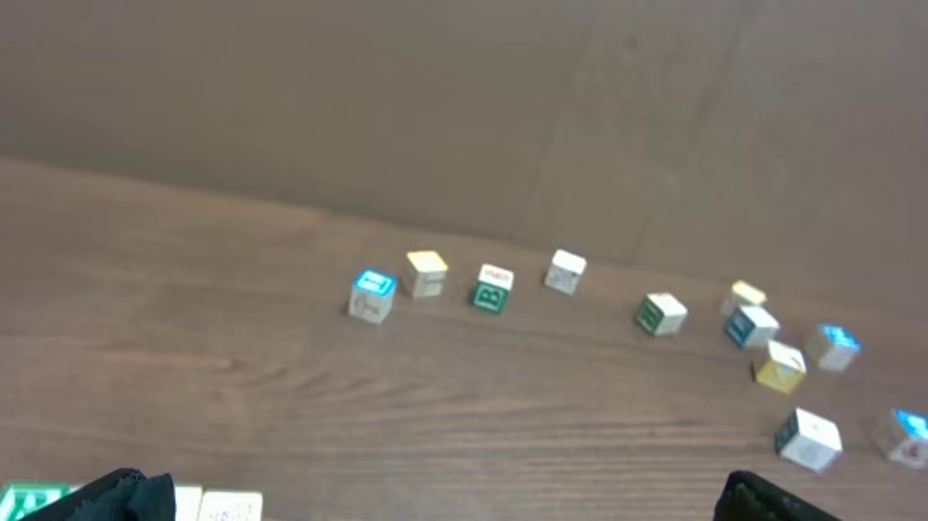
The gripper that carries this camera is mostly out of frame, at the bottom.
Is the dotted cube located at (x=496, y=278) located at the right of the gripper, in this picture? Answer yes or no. Yes.
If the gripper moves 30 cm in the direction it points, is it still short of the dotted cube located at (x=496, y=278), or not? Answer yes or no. Yes.
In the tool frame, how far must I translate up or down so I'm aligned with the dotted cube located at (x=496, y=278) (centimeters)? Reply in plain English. The up/down offset of the dotted cube located at (x=496, y=278) from the tool axis, in the tool frame, is 12.7 cm down.
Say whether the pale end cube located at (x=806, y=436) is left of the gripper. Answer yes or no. No.
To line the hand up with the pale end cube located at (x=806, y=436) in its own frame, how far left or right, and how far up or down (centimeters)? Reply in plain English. Move 29.5 cm to the right and 20.1 cm down.
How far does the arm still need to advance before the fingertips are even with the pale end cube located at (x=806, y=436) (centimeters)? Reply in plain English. Roughly 26.3 cm.
